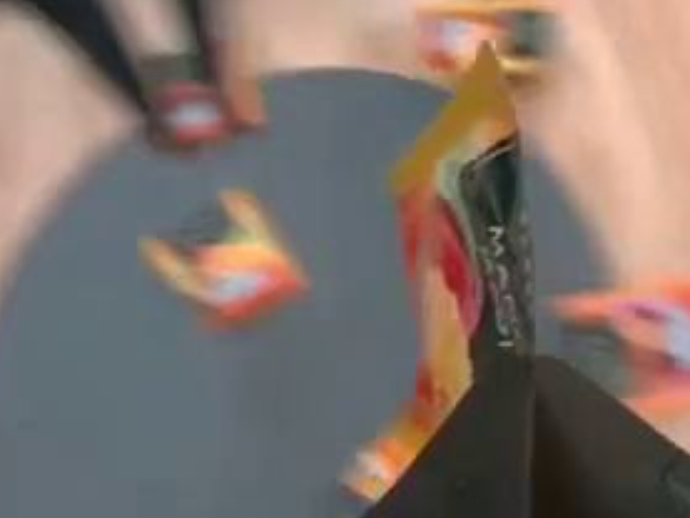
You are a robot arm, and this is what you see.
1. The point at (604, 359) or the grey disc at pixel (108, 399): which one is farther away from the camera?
the grey disc at pixel (108, 399)
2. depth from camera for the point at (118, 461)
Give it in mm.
around 452 millimeters
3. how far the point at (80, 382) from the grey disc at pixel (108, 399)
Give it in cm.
around 2.2 centimeters
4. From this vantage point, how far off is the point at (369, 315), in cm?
around 43.8 centimeters
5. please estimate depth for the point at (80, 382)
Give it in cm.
around 47.7 centimeters
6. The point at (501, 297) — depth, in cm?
around 11.6 centimeters
